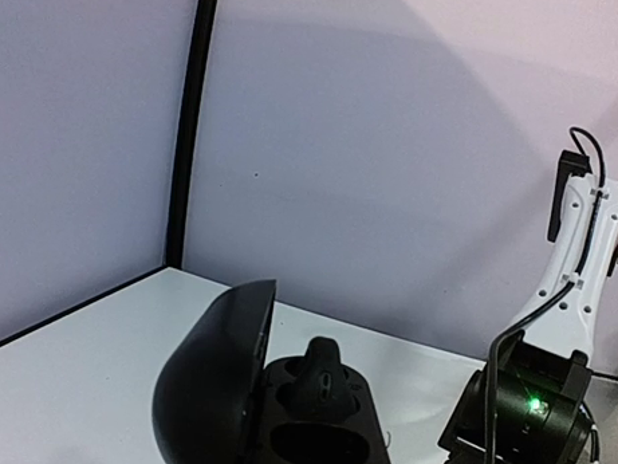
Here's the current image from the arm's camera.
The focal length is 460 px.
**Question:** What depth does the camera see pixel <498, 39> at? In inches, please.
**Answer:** 28.7 in

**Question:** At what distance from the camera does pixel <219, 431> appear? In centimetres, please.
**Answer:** 7.5 cm

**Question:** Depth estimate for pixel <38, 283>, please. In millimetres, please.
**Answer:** 660 mm

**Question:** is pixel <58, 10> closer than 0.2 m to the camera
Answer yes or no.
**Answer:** No

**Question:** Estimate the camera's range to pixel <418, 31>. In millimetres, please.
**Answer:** 774 mm

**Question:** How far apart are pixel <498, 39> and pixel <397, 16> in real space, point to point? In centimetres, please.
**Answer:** 19.0 cm

